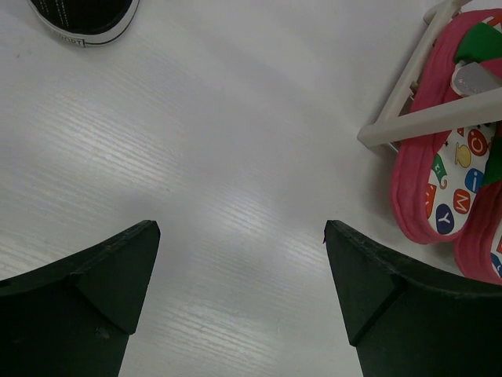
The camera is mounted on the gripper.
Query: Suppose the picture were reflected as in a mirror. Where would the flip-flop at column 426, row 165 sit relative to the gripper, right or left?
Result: Left.
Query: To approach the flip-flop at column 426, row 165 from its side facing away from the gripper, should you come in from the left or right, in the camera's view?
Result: Right.
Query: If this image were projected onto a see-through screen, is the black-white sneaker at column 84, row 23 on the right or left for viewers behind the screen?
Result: Right.
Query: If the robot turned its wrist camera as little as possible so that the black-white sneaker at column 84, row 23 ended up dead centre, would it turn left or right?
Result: Left.
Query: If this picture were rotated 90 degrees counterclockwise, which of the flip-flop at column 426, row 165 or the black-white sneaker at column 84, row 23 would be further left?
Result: The black-white sneaker.
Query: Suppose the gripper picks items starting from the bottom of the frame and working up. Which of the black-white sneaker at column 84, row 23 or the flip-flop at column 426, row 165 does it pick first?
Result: The flip-flop.
